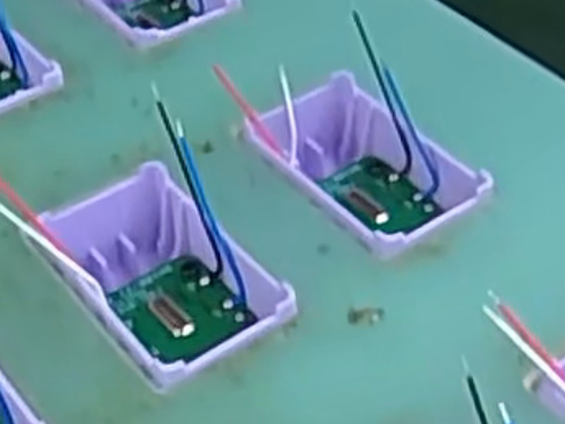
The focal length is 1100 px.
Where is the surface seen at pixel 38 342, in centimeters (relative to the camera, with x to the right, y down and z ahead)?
(-2.7, 1.5, 12.4)

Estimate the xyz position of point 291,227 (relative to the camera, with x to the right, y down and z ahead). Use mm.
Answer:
(1, 2, 139)

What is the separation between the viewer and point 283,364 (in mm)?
123

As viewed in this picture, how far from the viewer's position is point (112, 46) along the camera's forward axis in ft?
0.548

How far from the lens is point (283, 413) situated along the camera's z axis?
0.389 feet

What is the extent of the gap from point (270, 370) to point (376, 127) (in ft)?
0.160

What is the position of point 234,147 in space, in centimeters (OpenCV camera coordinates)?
(-0.7, -0.9, 14.9)

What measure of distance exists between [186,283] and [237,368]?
22mm

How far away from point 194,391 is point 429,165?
1.94 inches

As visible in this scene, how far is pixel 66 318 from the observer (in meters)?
0.126

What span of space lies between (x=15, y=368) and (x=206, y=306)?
27 mm

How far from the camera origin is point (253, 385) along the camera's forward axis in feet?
0.397

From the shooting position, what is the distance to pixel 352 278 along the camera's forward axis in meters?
0.132

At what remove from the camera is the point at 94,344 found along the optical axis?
0.405 ft

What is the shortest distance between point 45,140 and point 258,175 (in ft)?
0.101

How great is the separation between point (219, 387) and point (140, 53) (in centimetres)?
6.4

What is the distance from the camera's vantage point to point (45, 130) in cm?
15.3

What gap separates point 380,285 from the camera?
0.131 m
